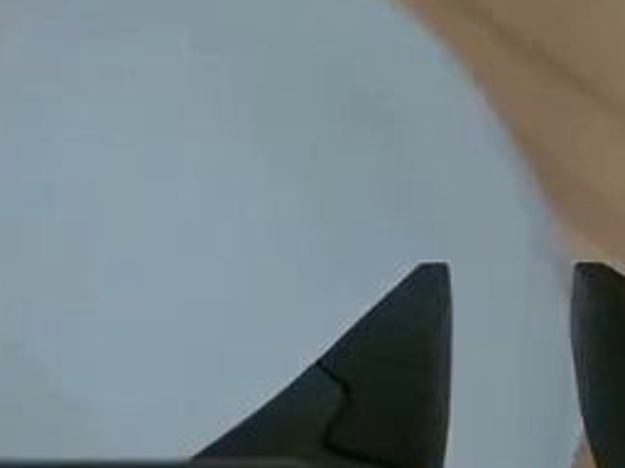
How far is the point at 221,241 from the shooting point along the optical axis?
0.574 ft

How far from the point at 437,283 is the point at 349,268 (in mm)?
72

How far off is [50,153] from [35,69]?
0.02m

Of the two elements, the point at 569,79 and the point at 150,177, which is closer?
the point at 569,79

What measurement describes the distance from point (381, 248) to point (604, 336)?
0.267ft

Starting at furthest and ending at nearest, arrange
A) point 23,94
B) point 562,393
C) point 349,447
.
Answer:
point 23,94 → point 562,393 → point 349,447

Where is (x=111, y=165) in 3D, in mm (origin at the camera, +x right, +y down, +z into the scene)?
(-40, -15, 172)

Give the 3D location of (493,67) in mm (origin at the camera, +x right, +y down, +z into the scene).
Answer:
(36, -33, 153)

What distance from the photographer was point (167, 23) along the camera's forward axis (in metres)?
0.16

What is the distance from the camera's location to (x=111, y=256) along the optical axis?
18.0 centimetres

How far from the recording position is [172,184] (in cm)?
17.2

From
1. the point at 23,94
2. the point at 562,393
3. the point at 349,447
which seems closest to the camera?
the point at 349,447

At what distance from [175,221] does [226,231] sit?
0.43 inches

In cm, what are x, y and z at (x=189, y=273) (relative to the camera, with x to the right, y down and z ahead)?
(-2.5, 0.8, 17.9)

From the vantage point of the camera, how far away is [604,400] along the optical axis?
89mm

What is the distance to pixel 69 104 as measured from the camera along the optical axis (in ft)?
0.55

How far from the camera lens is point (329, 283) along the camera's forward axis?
0.567 feet

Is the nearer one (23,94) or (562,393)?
(562,393)

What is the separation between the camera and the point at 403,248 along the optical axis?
0.539 ft

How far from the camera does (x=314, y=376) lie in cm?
7.4

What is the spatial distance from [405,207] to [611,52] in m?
0.05

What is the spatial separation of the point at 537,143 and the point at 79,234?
9.8 centimetres
